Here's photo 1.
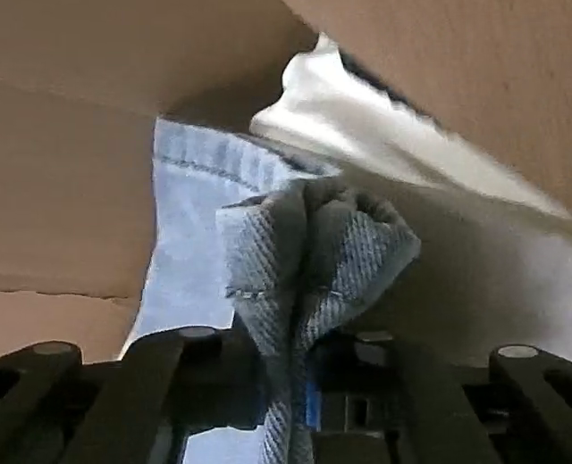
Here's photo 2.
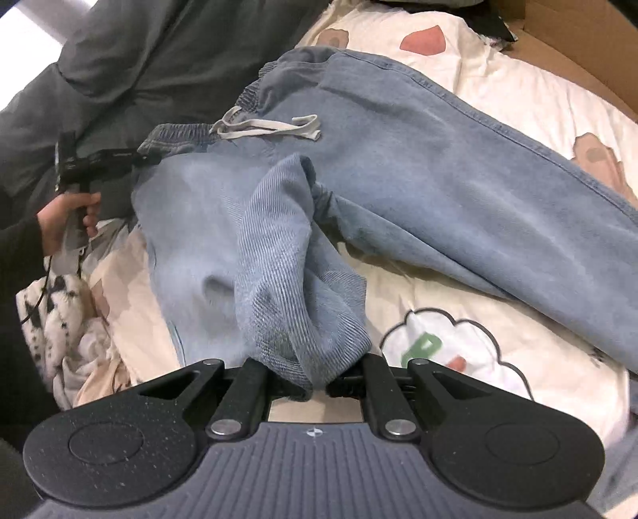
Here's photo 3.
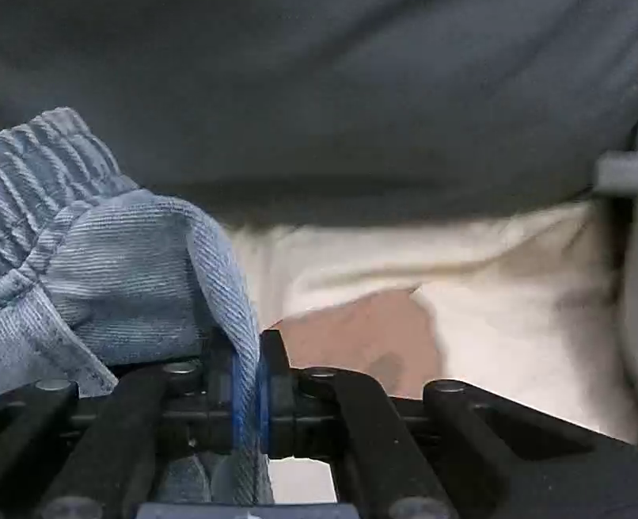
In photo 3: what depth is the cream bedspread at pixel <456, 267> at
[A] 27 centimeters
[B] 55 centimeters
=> A
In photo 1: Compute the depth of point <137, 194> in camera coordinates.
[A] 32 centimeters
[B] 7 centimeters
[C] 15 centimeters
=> A
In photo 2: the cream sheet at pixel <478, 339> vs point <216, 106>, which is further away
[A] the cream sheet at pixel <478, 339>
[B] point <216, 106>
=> B
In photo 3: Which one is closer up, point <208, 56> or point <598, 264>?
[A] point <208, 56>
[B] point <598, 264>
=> A
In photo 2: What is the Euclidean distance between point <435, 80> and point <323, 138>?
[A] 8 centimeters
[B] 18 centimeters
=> B
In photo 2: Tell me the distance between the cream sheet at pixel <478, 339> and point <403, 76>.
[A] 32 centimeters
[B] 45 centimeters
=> A
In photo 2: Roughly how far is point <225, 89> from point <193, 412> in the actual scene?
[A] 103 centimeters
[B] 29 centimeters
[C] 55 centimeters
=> C
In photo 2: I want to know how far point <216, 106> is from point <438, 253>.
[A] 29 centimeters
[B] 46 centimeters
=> B
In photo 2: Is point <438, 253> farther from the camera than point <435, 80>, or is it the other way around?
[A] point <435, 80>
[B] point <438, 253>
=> A
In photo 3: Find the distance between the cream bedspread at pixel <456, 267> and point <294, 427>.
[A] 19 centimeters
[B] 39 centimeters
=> A
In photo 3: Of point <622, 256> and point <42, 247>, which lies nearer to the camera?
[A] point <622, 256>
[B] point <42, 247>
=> B
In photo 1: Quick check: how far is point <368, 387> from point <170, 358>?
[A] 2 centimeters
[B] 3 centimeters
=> B
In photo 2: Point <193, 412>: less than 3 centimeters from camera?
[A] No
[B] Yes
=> A
